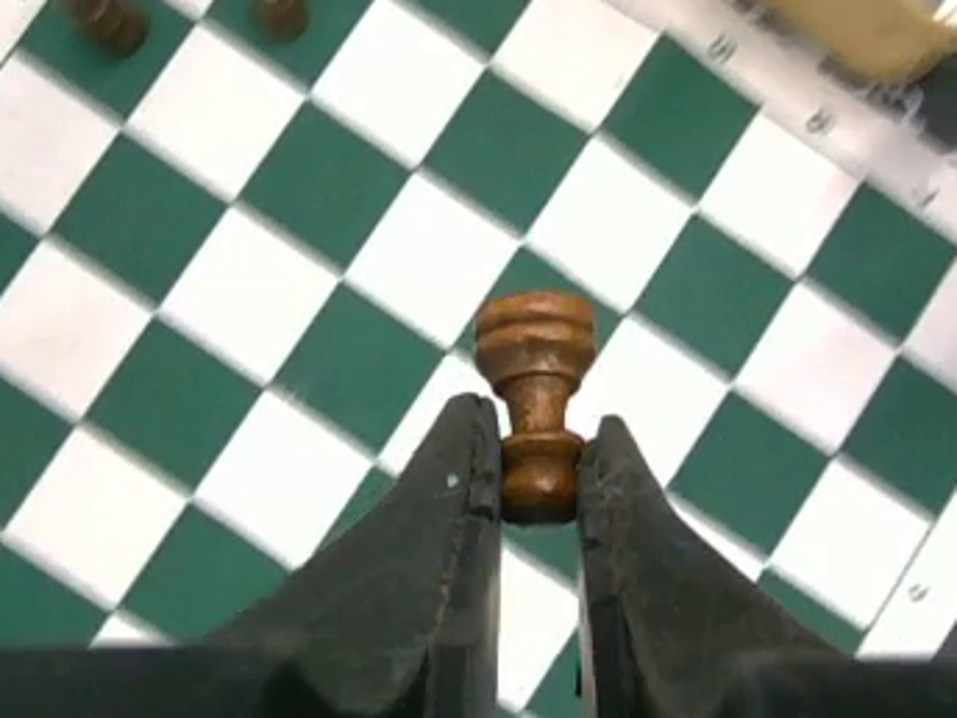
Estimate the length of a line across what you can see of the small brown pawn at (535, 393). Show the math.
Physical size ≈ 2.8 cm
Opposite edges: (535, 293), (535, 524)
Apparent size = 524 - 293 = 231 px
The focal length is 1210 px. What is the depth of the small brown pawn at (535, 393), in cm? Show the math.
Distance from the camera = focal length × physical size / apparent size = 1210 × 2.8 / 231 = 14.7 cm
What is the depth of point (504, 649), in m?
0.340
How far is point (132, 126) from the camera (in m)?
0.335
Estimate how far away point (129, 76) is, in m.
0.336
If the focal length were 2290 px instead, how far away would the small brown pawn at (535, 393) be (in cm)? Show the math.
Distance from the camera = focal length × physical size / apparent size = 2290 × 2.8 / 231 = 27.8 cm
